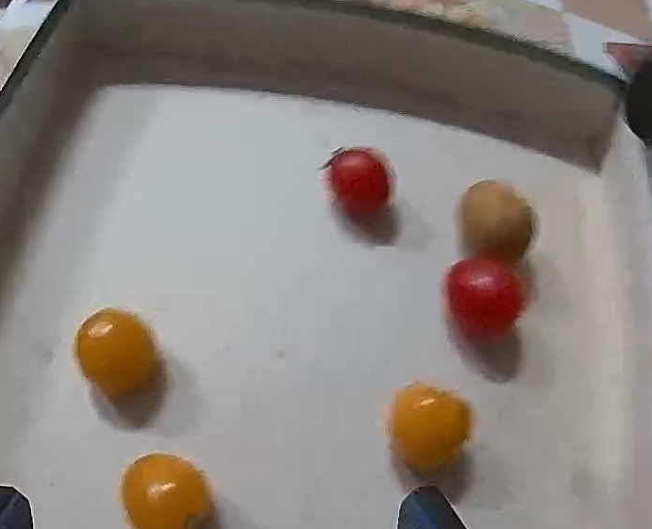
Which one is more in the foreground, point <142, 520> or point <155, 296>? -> Point <142, 520>.
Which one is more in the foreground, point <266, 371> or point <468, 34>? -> Point <266, 371>.
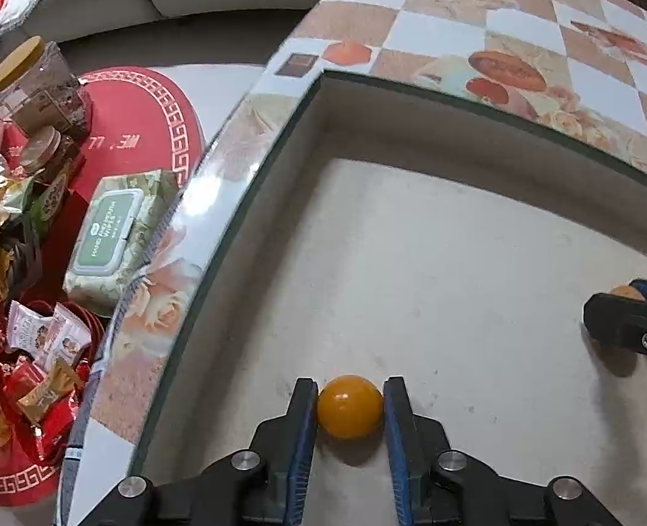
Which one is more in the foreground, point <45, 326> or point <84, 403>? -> Point <84, 403>.
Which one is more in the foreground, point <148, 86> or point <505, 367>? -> Point <505, 367>.
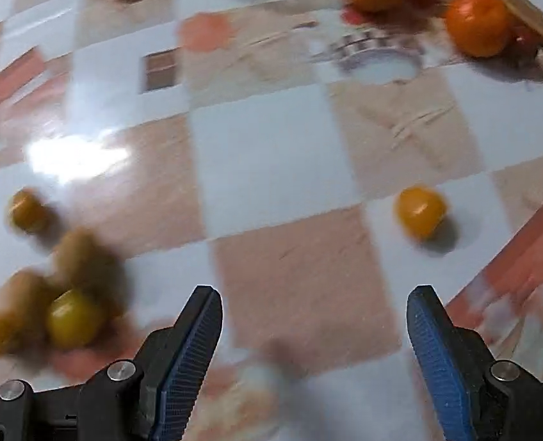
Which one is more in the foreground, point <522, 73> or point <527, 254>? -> Point <527, 254>.
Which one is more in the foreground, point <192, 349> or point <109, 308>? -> Point <192, 349>.
